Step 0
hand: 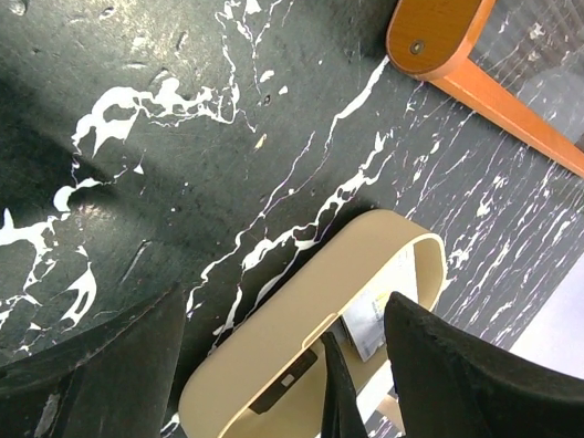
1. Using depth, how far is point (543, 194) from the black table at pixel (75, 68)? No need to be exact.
49 cm
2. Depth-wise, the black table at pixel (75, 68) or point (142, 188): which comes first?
The black table at pixel (75, 68)
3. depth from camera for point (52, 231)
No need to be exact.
15 cm
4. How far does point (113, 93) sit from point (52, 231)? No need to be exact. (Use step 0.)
5 cm
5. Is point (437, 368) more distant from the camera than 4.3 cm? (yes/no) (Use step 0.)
Yes
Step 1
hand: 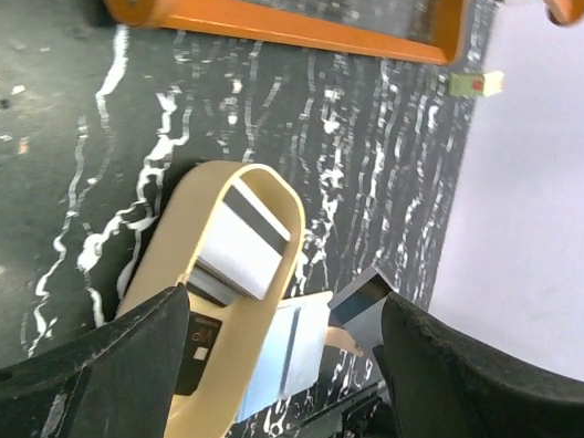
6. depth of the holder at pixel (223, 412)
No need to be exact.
29 cm
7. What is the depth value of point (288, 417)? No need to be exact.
45 cm
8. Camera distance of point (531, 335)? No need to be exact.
80 cm
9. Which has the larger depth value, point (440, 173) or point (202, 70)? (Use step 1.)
Point (440, 173)
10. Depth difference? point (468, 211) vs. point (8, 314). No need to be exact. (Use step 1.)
68 cm
